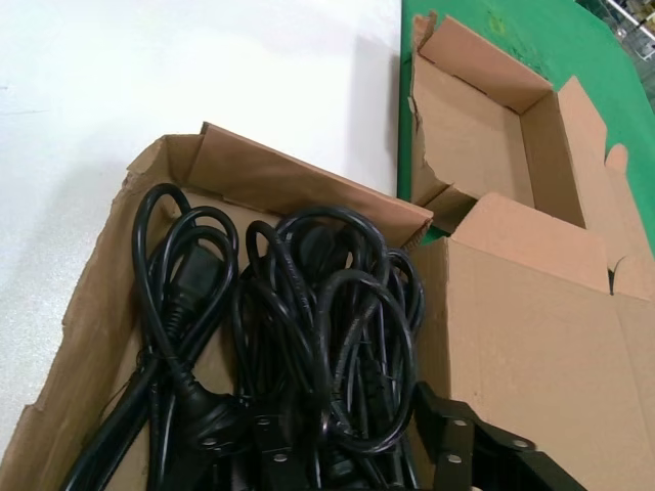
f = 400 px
**Question:** Seen from the camera, which is farther off, pixel (x=87, y=441) or pixel (x=518, y=270)?
(A) pixel (x=87, y=441)
(B) pixel (x=518, y=270)
**Answer:** (B) pixel (x=518, y=270)

**Question:** Are the camera and pixel (x=90, y=82) separated by more than 10 centimeters?
(A) No
(B) Yes
**Answer:** (B) Yes

**Question:** Give the depth of pixel (x=488, y=211) relative to the camera.
(A) 32 centimeters
(B) 59 centimeters
(C) 17 centimeters
(D) 9 centimeters
**Answer:** (A) 32 centimeters

**Question:** Depth comparison between pixel (x=293, y=128) and pixel (x=593, y=67): which is farther?
(A) pixel (x=293, y=128)
(B) pixel (x=593, y=67)
**Answer:** (B) pixel (x=593, y=67)

**Question:** Please give distance of pixel (x=518, y=270) from pixel (x=112, y=332).
(A) 53 centimeters
(B) 29 centimeters
**Answer:** (B) 29 centimeters

**Question:** More than 30 centimeters between the camera and pixel (x=112, y=332)?
(A) Yes
(B) No
**Answer:** (B) No

